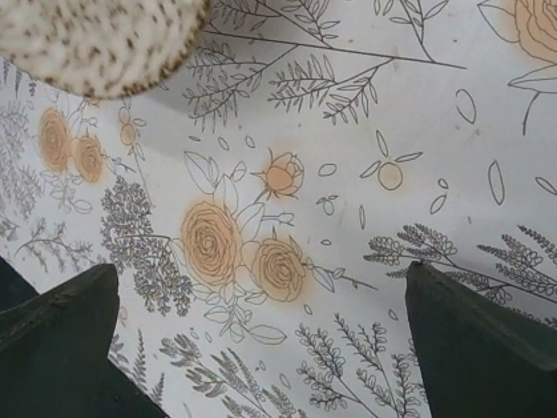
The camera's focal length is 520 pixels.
Of the spot at (154, 151) and the spot at (516, 168), nearest the camera position is the spot at (516, 168).
Of the spot at (528, 40) and the spot at (449, 228), nearest the camera position is the spot at (528, 40).
The camera is separated from the spot at (492, 159) by 155 mm.
From the lens, the spot at (356, 253) is about 190 mm away.
The camera sees the spot at (410, 35) at a depth of 166 mm.
The spot at (528, 40) and the spot at (410, 35) sit about 36 mm from each other.
